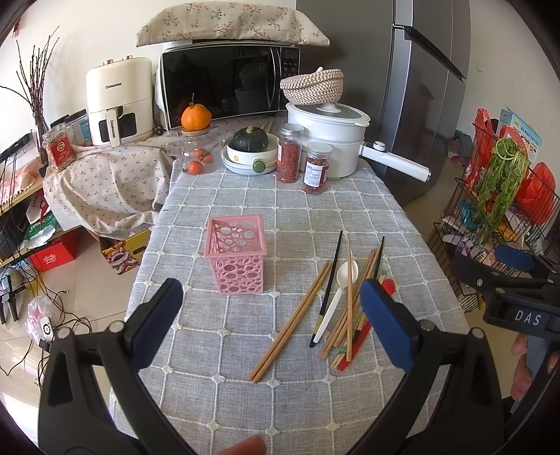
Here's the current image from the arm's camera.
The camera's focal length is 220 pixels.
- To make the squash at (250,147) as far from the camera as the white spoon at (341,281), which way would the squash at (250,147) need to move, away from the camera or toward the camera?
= toward the camera
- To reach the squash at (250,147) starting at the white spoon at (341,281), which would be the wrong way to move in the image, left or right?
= right
